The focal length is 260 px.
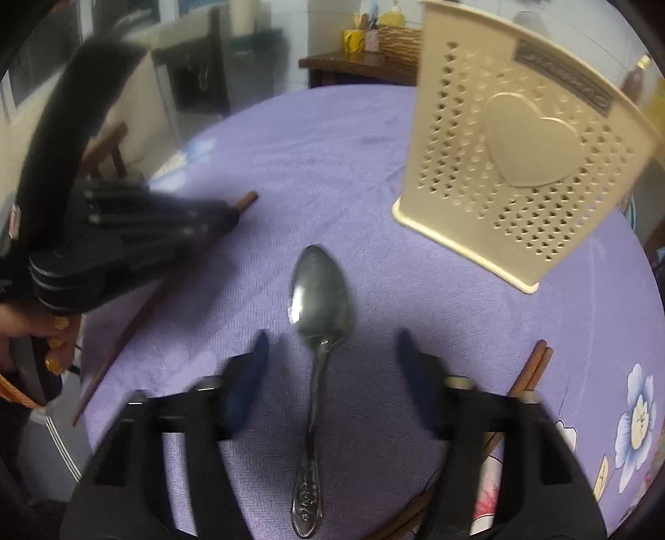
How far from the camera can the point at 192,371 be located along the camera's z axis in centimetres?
12.3

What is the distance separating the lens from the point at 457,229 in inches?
6.37

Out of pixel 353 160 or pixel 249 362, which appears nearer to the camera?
pixel 249 362

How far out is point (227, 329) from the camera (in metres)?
0.139

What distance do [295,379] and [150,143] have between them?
107.6cm

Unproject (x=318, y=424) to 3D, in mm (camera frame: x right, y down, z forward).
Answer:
(-7, 79, 112)

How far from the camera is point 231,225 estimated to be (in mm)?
169

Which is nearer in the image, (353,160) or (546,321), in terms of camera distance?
(546,321)

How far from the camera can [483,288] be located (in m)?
0.157

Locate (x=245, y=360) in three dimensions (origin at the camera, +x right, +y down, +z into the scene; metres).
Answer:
(-0.035, 0.036, 0.091)

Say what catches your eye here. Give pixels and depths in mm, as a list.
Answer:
- flat spoon (319,291): 134 mm

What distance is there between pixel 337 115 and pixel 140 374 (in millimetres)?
344

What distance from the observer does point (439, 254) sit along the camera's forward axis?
172 mm

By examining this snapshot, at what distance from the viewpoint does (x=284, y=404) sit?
117 mm

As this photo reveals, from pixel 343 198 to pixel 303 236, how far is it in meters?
0.050

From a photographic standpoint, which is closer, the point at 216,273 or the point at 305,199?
the point at 216,273

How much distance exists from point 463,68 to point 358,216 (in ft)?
0.424

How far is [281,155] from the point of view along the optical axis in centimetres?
23.5
